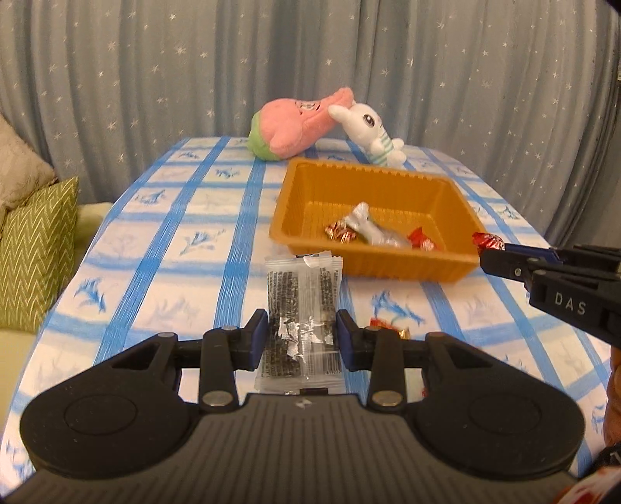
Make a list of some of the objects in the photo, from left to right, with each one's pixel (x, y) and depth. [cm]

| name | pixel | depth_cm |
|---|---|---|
| pink plush toy | [283, 128] | 53.2 |
| orange plastic basket | [314, 194] | 45.7 |
| white plush toy | [362, 124] | 53.3 |

